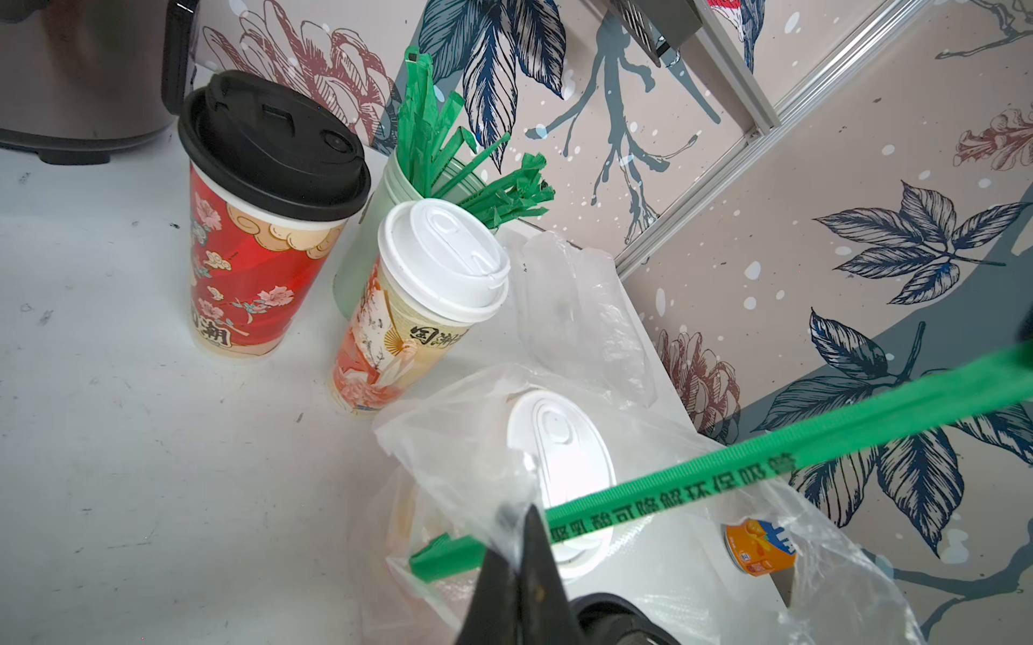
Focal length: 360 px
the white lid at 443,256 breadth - 0.09 m.
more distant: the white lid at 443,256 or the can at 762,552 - The can.
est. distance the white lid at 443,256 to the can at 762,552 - 0.59 m.
